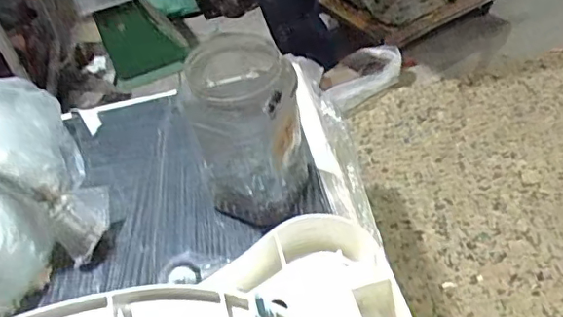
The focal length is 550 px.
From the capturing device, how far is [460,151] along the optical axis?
157.6cm

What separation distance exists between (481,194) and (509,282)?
26.6 cm

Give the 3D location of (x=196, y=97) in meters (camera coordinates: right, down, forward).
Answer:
(-0.119, -0.085, 0.763)

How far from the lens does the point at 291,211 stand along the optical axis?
89.6 centimetres

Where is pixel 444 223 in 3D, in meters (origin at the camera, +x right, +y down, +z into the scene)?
(0.419, 0.166, 1.405)

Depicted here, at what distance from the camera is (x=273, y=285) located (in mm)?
668

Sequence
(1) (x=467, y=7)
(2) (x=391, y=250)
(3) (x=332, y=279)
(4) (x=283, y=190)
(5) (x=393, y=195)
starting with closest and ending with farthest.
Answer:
(3) (x=332, y=279) → (4) (x=283, y=190) → (2) (x=391, y=250) → (5) (x=393, y=195) → (1) (x=467, y=7)

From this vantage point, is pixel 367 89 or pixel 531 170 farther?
pixel 367 89

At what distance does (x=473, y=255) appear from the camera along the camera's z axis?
133.7cm

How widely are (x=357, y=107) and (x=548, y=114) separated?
1.863 feet

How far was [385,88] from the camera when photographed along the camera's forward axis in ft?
5.904

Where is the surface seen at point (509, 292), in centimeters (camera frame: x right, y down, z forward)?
(52.3, 30.7, 125.3)

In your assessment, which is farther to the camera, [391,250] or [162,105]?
[391,250]

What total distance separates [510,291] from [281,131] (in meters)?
0.767

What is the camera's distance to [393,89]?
71.01 inches

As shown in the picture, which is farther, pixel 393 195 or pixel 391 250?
pixel 393 195

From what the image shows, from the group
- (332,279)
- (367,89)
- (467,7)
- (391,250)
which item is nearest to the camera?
(332,279)

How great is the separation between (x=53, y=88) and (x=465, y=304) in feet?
5.379

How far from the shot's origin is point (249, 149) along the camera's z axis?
2.764 ft

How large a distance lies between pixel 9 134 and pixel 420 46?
4.524 feet

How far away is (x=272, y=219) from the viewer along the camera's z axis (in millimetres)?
889

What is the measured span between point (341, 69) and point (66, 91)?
1068 mm

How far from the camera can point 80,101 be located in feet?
6.946
